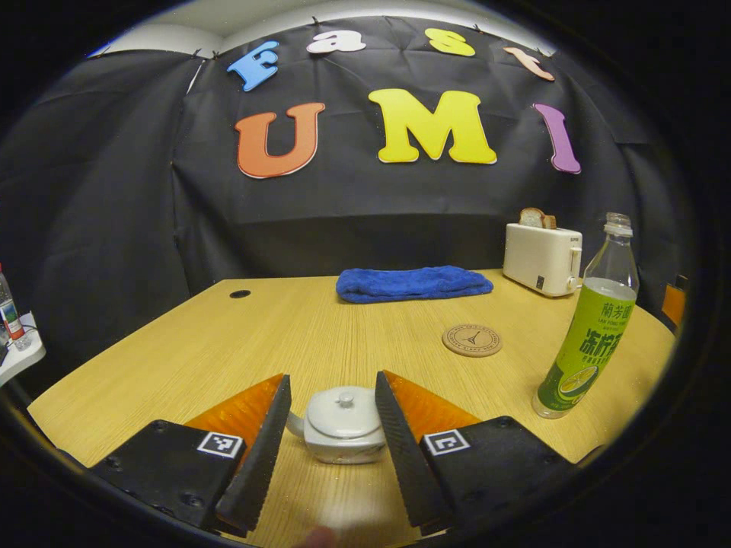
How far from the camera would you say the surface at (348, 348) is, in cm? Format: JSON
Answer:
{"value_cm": 32.2}
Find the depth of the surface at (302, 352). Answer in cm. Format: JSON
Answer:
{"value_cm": 31.1}
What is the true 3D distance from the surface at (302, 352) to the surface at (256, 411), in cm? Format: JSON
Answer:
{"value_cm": 22.9}
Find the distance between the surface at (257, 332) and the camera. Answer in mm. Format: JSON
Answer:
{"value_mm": 360}
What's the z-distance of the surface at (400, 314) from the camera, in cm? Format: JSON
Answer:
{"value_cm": 42.8}
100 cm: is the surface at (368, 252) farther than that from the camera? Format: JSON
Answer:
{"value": false}
